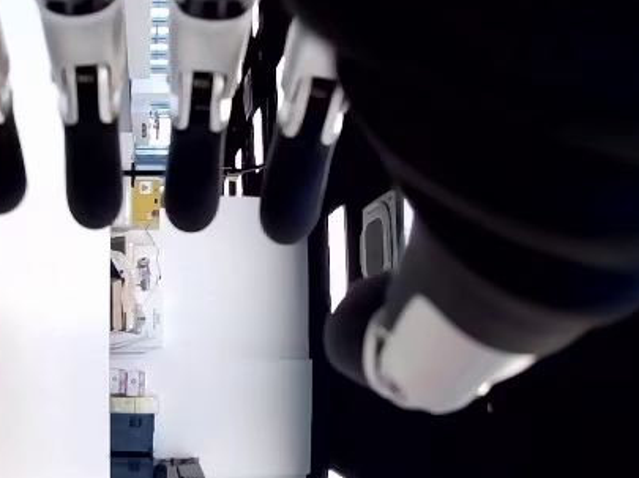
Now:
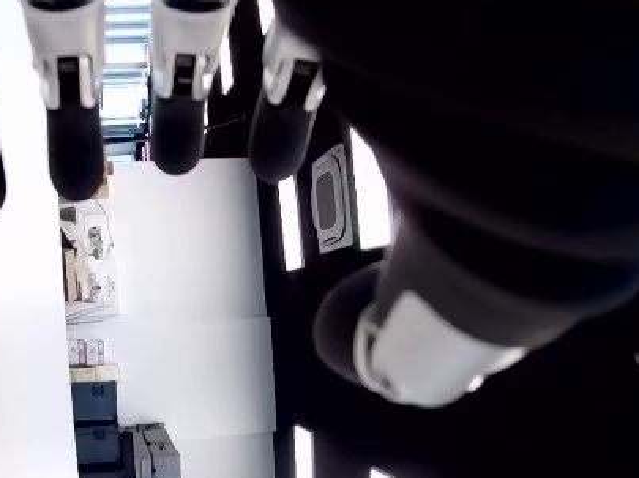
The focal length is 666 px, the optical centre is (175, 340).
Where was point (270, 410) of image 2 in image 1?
[306, 453]
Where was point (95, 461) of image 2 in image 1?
out of view
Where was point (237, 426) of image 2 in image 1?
[272, 467]
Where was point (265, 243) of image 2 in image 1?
[313, 286]
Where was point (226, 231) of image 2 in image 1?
[274, 272]
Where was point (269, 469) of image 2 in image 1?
out of view
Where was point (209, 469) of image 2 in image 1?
out of view
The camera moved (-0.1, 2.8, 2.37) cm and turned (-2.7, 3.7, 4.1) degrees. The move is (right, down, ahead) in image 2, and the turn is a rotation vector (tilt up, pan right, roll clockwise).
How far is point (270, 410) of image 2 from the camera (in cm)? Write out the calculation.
In image 1: (306, 453)
Lens distortion: small
Without the rotation = (306, 453) rotated by (2.7, -3.7, -4.1) degrees = (268, 412)
Shift in x = 268 − 270 = -2 px, too small to triangulate
Depth by eye ≈ 477.0 cm
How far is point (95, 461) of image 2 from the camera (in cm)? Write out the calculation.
In image 1: out of view, so can't triangulate
Depth by eye ≈ 427.4 cm
